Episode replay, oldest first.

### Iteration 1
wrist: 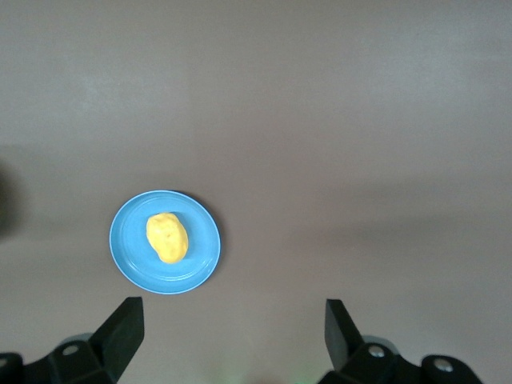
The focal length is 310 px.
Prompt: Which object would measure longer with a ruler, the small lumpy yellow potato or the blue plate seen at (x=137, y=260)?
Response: The blue plate


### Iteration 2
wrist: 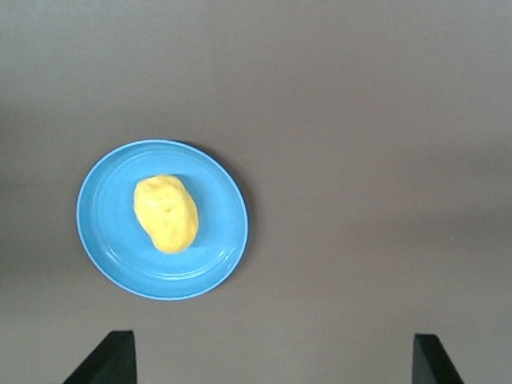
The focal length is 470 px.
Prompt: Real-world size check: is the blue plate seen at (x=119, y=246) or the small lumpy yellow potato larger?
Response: The blue plate

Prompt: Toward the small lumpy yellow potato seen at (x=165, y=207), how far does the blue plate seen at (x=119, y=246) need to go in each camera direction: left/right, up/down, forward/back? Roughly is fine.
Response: Right 0.08 meters, up 0.05 meters and back 0.06 meters


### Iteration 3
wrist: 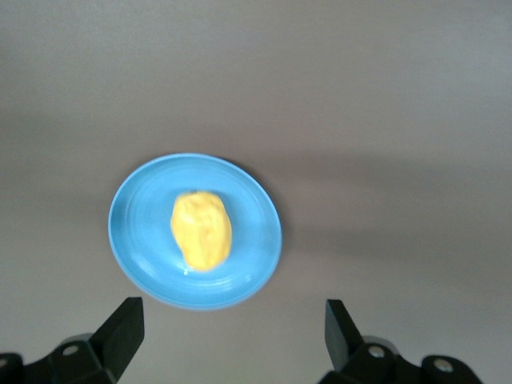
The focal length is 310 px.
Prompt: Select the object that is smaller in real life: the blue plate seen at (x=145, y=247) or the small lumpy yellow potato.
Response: The small lumpy yellow potato

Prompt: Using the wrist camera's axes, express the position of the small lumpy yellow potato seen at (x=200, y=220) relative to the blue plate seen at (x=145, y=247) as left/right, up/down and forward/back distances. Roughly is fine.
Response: Right 0.08 meters, up 0.04 meters and back 0.06 meters

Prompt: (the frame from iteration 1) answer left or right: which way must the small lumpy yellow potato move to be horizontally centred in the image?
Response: Right

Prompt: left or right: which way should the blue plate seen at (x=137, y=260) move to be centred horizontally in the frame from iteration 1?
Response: Right

